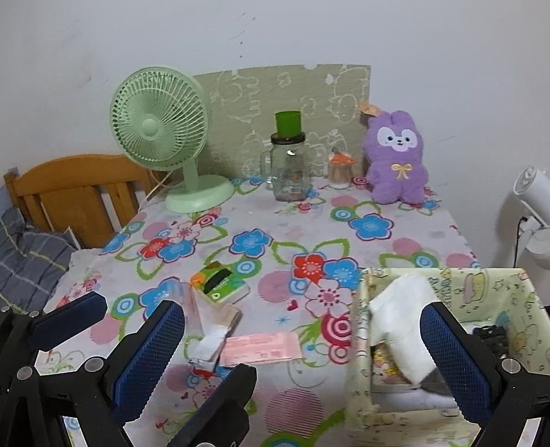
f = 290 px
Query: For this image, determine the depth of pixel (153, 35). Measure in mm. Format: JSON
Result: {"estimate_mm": 579}
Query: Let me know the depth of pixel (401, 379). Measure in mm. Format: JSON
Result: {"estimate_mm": 222}
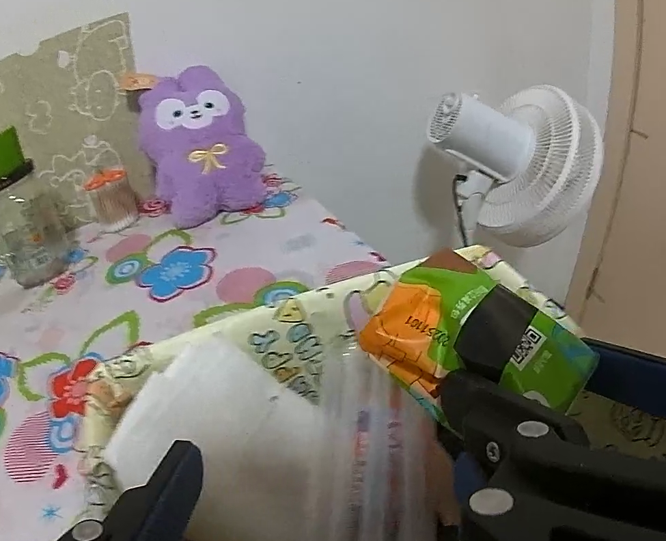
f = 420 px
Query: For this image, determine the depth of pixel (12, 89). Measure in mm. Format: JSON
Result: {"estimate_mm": 403}
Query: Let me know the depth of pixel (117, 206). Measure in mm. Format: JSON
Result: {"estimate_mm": 487}
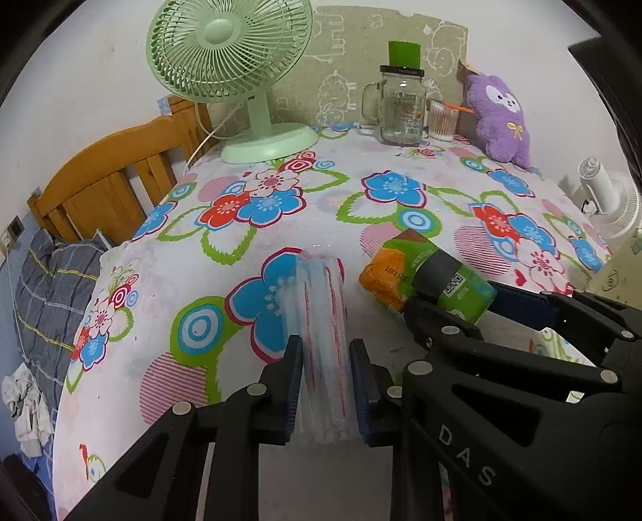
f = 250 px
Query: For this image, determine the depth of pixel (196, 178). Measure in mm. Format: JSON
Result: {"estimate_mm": 322}
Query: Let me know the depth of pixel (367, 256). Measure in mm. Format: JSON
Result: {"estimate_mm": 189}
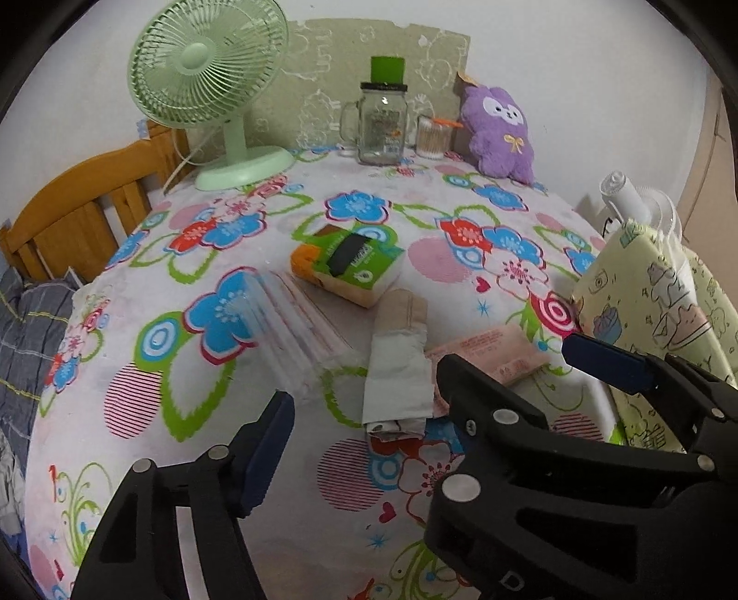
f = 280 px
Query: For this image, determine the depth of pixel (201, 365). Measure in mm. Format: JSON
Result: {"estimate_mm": 158}
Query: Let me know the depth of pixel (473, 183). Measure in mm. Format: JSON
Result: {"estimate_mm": 379}
